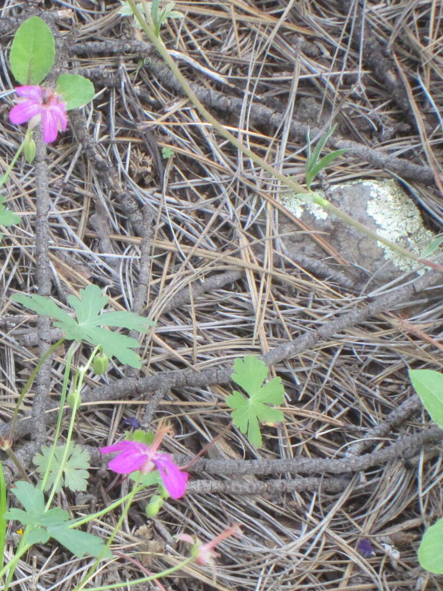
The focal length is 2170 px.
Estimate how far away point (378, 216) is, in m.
0.838
